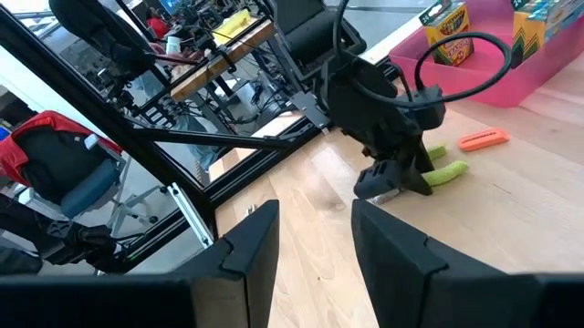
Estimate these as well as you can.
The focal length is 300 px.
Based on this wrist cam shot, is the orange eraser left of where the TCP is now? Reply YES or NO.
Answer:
NO.
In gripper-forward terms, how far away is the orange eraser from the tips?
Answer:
29.0 cm.
